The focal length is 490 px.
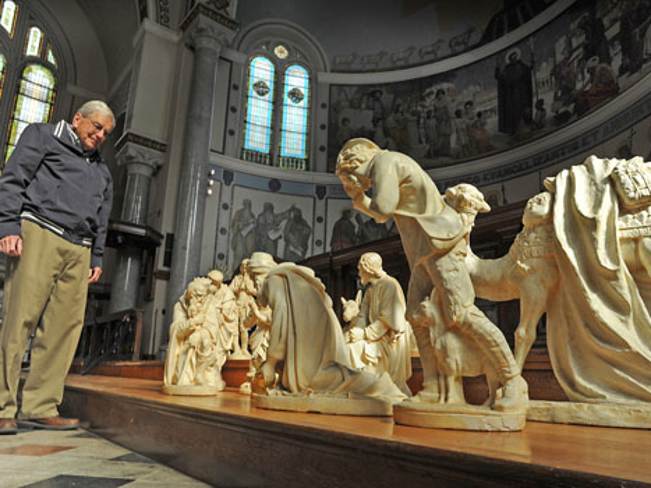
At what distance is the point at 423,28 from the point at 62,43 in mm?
13378

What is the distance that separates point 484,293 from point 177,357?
2576 mm

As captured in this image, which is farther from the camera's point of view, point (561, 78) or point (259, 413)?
point (561, 78)

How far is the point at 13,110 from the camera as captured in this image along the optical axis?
17.6 metres

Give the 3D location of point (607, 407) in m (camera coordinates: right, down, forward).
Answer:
(1.09, 0.63, 1.86)

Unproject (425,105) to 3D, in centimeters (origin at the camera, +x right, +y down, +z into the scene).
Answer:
(311, -429, 1508)

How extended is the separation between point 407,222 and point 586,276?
78cm

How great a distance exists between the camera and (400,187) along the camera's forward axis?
2.04 meters

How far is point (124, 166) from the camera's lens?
15.9 metres

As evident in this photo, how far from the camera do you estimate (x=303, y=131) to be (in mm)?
15801

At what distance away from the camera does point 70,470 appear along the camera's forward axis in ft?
6.34

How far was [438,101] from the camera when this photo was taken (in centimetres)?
1493

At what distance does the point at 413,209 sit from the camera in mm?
2025

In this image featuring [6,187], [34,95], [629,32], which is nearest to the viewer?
[6,187]

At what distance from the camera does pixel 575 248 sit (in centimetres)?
204

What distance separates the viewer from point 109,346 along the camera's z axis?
26.6 feet

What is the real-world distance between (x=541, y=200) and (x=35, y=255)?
102 inches

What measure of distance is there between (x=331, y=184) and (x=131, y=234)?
6.12m

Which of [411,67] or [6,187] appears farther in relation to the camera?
[411,67]

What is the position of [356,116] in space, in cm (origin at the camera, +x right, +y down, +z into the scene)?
(100, -409, 1573)

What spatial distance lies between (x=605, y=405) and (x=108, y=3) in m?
20.3

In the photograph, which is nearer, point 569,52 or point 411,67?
point 569,52

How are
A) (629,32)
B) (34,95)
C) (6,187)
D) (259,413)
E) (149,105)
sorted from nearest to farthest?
(259,413)
(6,187)
(629,32)
(149,105)
(34,95)
